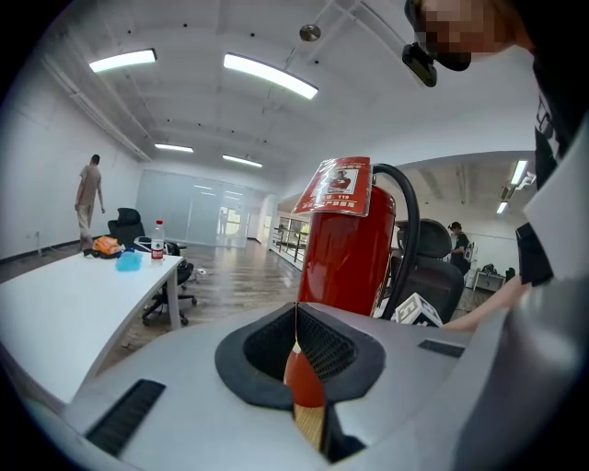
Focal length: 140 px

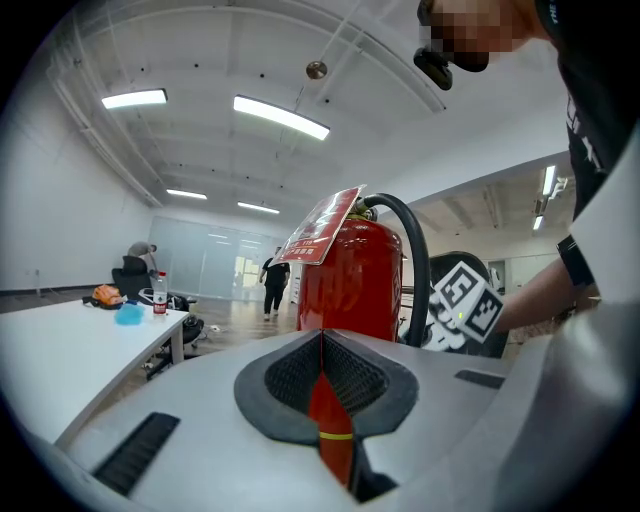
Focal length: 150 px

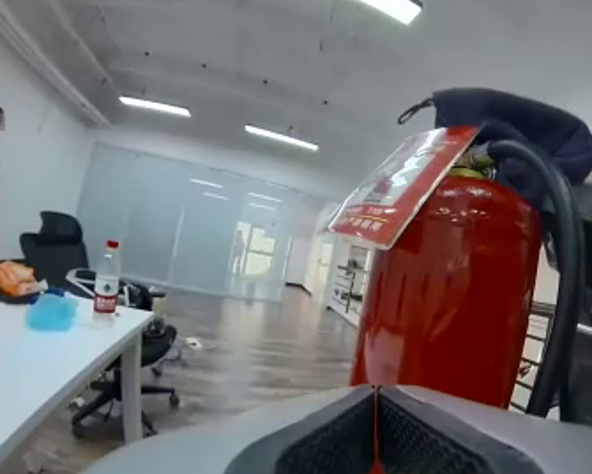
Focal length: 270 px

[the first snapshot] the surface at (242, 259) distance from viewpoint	11.9 feet
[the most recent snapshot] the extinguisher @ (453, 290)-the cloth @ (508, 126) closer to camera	The extinguisher
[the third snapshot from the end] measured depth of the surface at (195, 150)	12.6 feet
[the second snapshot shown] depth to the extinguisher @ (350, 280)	0.4 feet
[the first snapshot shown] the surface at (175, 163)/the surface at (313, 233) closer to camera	The surface at (313, 233)
